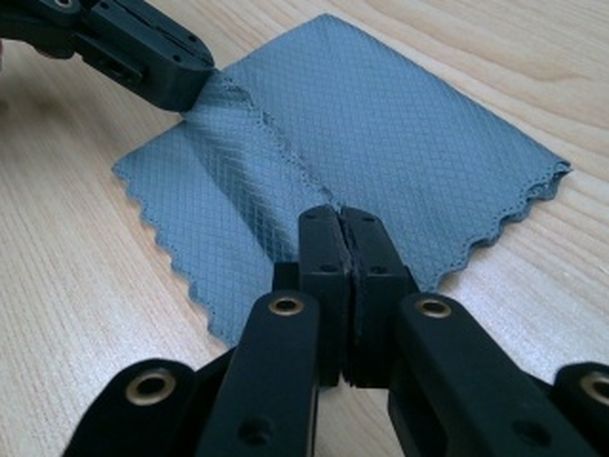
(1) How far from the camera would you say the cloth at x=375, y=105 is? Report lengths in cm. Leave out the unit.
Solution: 16.4
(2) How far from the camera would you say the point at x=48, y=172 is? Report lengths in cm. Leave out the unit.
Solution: 17.7
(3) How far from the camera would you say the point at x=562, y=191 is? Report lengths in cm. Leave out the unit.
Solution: 13.8
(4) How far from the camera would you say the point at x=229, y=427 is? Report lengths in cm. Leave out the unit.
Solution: 4.7
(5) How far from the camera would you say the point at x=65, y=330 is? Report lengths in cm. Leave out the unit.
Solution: 13.5
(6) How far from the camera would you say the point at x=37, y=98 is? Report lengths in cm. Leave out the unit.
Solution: 20.7
